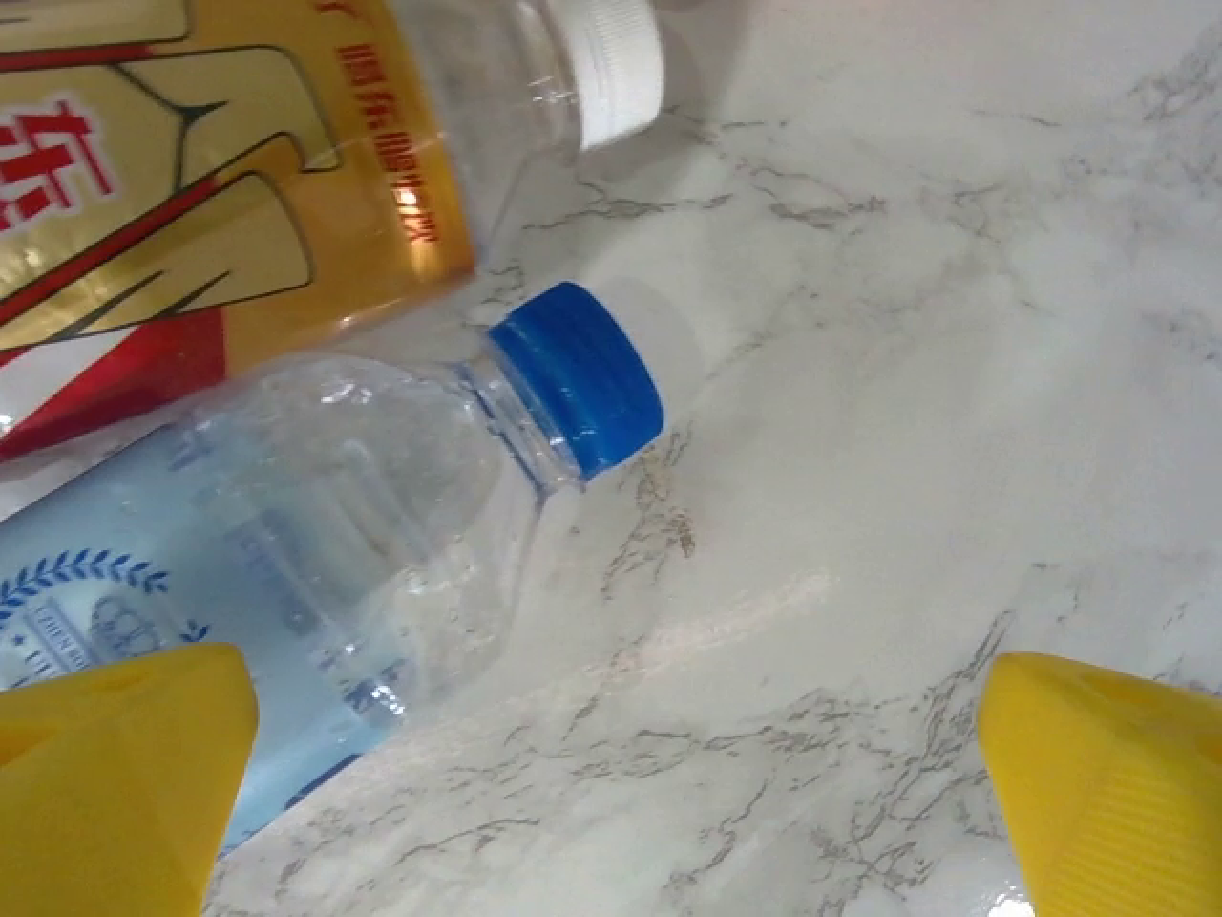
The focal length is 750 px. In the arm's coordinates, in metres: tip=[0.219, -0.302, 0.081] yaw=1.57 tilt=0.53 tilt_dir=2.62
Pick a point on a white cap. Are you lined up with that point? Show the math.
White cap: pixel (613, 39)
Spot straight below the gripper: (527, 572)
Error right in the image ≈ 0.007 m
Error up in the image ≈ 0.094 m
Image right, in the arm's axes = (cos(yaw), sin(yaw)) = (cos(1.57), sin(1.57)) = (0.001, 1.000)
Image up, in the arm's axes = (-sin(yaw), cos(yaw)) = (-1.000, 0.001)
Move = error right × image right + error up × image up = 0.007 × (0.001, 1.000) + 0.094 × (-1.000, 0.001) = (-0.094, 0.007) m
New position = tip + move = (0.219, -0.302) + (-0.094, 0.007) = (0.125, -0.295) m
Length of the move = √((-0.094)² + 0.007²) = 0.094 m
Lined up (within 0.02 m)? 0.094 ≥ 0.02, so no
